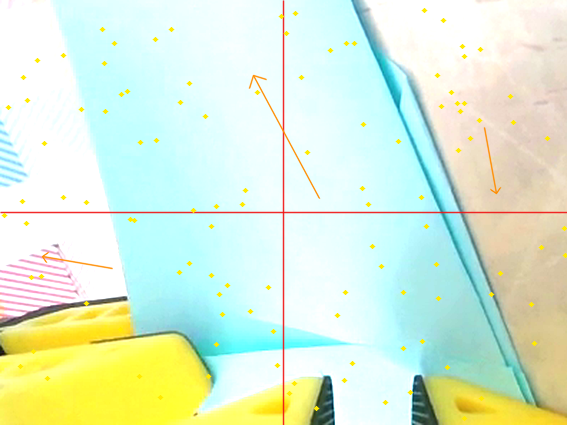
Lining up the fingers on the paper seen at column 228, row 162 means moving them 2.8 cm to the left and 3.0 cm up.
